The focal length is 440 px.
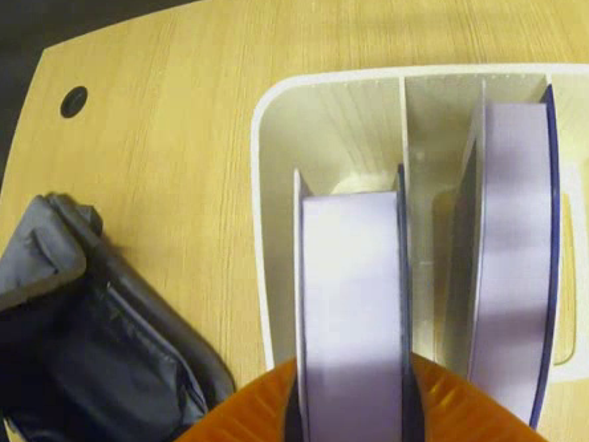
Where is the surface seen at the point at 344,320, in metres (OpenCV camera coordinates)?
(0.015, 0.035, 0.126)

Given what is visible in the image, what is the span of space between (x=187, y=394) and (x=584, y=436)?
15.23 inches

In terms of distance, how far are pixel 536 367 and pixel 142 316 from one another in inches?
14.68

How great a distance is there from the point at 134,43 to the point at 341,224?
57.5 centimetres

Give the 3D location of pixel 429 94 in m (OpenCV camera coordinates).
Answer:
(0.078, -0.083, 0.229)

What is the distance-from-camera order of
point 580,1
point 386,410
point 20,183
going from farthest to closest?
point 20,183 → point 580,1 → point 386,410

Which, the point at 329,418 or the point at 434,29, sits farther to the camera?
the point at 434,29

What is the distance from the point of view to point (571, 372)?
0.302 m

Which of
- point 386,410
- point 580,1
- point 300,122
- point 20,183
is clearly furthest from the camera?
point 20,183

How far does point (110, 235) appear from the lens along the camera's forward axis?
497 millimetres

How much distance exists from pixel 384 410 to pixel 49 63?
0.784 metres

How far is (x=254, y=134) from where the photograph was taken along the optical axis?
243 millimetres

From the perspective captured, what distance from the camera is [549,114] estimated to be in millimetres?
149

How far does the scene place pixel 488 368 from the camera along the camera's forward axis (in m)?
0.138

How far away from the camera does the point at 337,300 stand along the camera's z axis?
0.420 ft

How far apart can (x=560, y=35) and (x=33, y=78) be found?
0.823 meters

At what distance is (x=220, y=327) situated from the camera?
427 millimetres

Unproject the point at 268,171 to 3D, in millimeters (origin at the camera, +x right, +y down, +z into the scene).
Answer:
(-16, -33, 253)

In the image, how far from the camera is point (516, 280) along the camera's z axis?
0.141m

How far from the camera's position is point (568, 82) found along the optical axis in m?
0.196

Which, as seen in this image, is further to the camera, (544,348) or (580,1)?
(580,1)

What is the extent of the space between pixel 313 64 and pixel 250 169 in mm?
154

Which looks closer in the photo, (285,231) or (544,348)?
(544,348)
